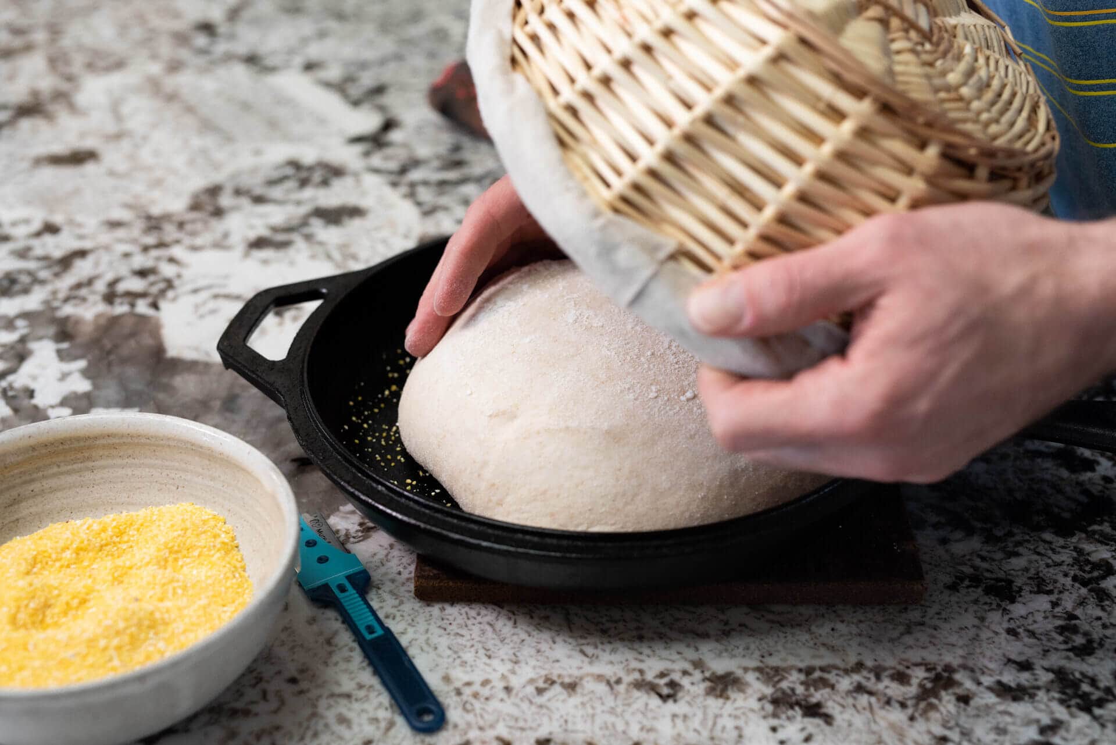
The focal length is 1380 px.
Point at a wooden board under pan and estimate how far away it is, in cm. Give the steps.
Position in the image: (771, 576)
Opposite edges: (423, 599), (914, 554)
Apparent size = sqrt((914 - 423)^2 + (599 - 554)^2) = 493 px
Real size ≈ 20.9 cm
Distance from the camera = focal length * real size / apparent size = 1380 * 20.9 / 493 = 58.5 cm
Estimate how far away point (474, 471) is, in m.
0.584
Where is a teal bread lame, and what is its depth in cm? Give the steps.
Position in the image: (362, 620)
Opposite edges: (303, 515), (434, 730)
Apparent size = sqrt((434 - 303)^2 + (730 - 515)^2) = 252 px
Real size ≈ 10.6 cm
Distance from the camera = focal length * real size / apparent size = 1380 * 10.6 / 252 = 58.0 cm
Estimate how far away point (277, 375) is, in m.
0.625
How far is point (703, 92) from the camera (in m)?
0.456
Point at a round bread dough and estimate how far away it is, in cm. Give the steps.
Position in the image: (573, 416)
Opposite edges: (423, 359), (788, 499)
Apparent size = sqrt((788 - 423)^2 + (499 - 359)^2) = 391 px
Real size ≈ 16.5 cm
Distance from the camera = focal length * real size / apparent size = 1380 * 16.5 / 391 = 58.2 cm
